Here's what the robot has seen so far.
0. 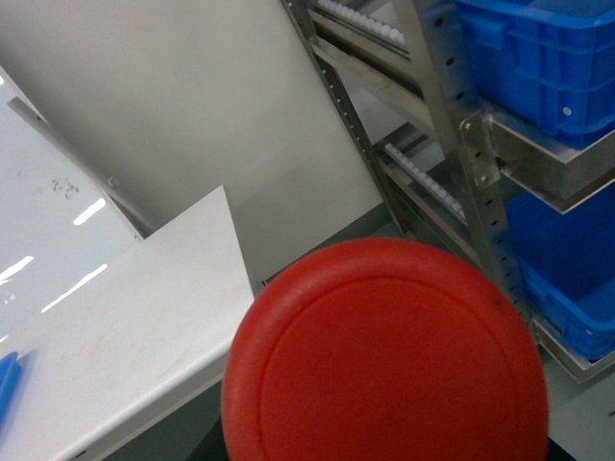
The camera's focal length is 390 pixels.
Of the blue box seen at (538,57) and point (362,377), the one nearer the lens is point (362,377).
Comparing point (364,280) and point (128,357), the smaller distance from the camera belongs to point (364,280).
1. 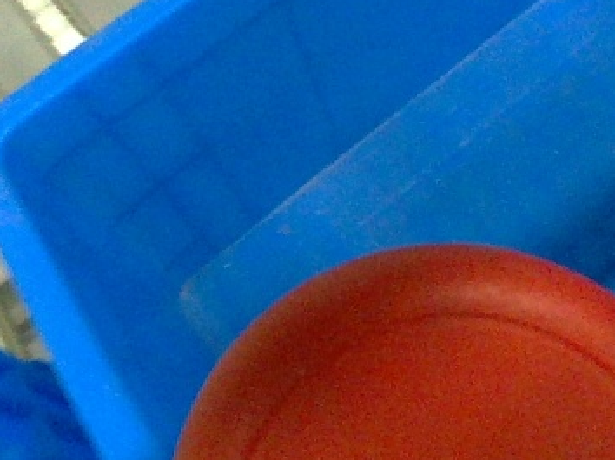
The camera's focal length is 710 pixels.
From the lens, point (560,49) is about 40.5 cm away.
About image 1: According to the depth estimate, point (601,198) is 36.2 cm from the camera.
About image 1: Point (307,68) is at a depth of 33.5 cm.
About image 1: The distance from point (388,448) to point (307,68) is 28.2 cm.
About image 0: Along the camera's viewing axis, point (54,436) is 61.8 cm out.
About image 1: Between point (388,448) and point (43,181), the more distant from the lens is point (43,181).
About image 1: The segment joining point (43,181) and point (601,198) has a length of 27.0 cm.
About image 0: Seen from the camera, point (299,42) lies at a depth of 115.3 cm.
